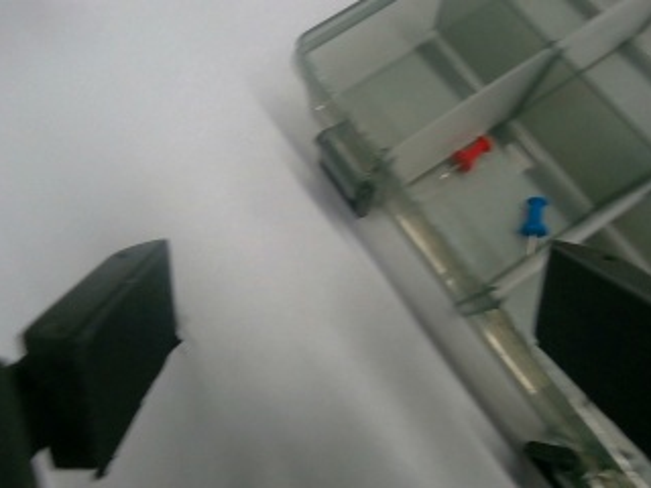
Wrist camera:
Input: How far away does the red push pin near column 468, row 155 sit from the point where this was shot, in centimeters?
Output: approx. 16.3 cm
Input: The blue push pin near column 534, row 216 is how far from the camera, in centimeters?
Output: approx. 15.9 cm
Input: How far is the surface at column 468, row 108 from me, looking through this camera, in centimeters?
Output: approx. 13.2 cm
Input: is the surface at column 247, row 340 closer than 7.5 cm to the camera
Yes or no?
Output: no
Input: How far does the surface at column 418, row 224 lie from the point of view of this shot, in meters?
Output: approx. 0.126 m
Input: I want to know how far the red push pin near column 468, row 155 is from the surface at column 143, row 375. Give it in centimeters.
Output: approx. 13.3 cm
